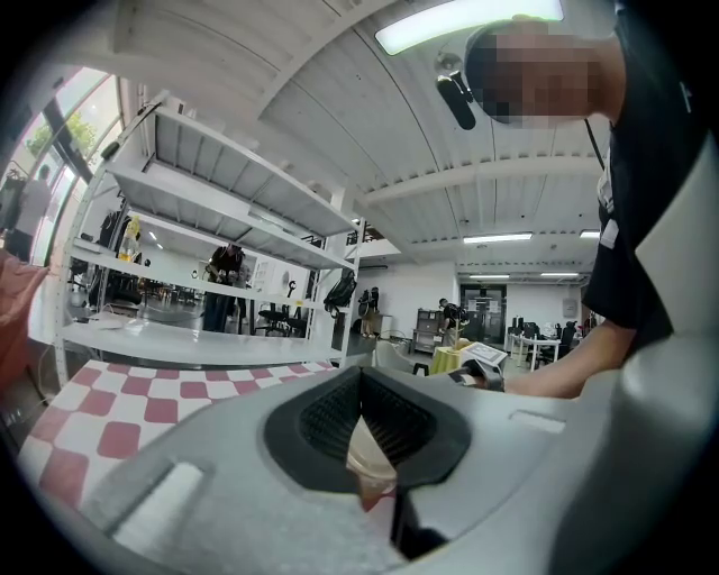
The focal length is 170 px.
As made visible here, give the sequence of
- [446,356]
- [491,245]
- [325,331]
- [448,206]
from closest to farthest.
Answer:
[446,356] < [325,331] < [448,206] < [491,245]

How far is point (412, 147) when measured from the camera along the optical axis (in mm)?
1708

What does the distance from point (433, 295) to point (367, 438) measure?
17.124 ft

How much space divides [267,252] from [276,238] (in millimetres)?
581

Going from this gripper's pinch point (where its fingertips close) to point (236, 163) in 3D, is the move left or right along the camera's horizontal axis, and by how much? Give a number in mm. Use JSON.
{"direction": "left", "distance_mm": 897}

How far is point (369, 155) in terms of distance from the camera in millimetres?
1952

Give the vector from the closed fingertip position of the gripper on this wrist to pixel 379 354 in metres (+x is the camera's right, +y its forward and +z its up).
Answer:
(0.154, 1.165, -0.508)

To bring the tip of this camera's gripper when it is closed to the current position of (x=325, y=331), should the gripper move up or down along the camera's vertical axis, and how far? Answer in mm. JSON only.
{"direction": "down", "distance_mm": 542}

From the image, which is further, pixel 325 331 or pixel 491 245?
pixel 491 245

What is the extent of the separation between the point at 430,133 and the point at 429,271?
164.90 inches

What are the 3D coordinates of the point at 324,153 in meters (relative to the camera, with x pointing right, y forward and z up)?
(-0.481, 1.976, 1.816)

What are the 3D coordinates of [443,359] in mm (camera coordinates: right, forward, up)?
(859, 1528, -778)

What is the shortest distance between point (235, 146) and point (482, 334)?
7139 millimetres

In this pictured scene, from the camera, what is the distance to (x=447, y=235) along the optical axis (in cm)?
362.7

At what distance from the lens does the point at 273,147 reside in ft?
5.162

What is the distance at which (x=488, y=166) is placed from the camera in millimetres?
1540

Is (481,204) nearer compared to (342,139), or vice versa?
(342,139)

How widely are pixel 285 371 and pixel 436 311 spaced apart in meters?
4.951

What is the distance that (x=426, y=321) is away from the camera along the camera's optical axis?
15.806ft

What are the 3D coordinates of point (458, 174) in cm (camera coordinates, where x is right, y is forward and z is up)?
(130.5, 178.4, 142.7)

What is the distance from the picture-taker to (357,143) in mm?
1771

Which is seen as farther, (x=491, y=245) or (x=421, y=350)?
(x=421, y=350)

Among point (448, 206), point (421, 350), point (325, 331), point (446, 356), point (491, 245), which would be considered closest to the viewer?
point (446, 356)

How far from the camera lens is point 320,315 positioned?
2036 millimetres

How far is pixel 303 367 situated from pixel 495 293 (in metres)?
6.664

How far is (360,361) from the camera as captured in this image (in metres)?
3.250

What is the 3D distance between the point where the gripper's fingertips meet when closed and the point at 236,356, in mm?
1084
